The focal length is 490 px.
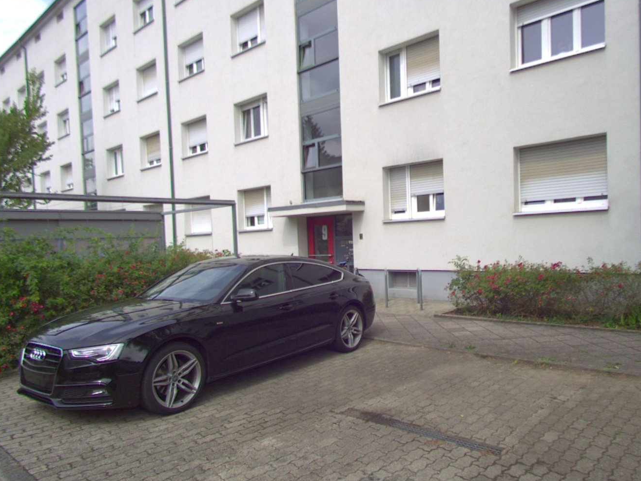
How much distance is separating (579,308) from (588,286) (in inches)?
21.6

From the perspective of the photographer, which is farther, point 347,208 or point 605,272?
point 347,208

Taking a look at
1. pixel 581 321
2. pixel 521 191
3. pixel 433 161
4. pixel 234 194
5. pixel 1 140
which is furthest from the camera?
pixel 1 140

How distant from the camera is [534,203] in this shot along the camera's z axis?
9601 millimetres

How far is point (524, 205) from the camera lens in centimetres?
977

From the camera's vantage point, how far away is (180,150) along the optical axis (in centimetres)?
1896

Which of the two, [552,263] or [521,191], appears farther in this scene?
[521,191]

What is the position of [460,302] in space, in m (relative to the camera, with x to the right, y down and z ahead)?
(3.13, 1.35, 10.59)

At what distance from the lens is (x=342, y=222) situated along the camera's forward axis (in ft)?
51.9

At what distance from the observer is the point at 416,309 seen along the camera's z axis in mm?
10540

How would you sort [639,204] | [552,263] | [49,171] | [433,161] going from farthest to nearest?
[49,171], [433,161], [552,263], [639,204]

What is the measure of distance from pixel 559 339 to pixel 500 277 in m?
1.92

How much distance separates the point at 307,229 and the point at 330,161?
2.40 metres

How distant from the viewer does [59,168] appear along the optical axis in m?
28.0

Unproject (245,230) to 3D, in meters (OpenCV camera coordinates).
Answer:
(-2.46, -0.34, 16.49)

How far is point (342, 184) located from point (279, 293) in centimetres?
739

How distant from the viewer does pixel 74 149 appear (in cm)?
2642

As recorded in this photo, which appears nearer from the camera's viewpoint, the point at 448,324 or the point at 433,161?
the point at 448,324

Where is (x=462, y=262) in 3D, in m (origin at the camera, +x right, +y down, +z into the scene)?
(3.12, 0.46, 10.47)

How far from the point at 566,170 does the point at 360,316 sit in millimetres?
5307

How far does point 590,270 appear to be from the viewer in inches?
340

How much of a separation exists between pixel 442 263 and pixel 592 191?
3377 millimetres

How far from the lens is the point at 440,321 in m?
8.78
